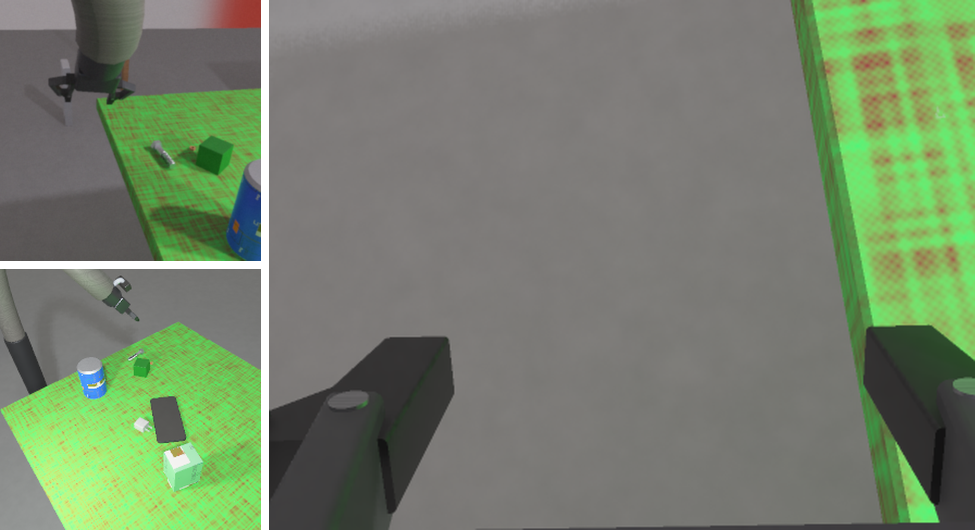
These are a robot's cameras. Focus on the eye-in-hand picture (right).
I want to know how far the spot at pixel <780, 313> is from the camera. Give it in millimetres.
1085
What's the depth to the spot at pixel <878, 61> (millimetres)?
227
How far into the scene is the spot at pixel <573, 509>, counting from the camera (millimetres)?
1039
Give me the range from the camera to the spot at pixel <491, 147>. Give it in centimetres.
124.0
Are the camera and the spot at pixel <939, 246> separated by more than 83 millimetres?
yes
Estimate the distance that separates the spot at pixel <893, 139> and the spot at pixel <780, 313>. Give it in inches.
34.8
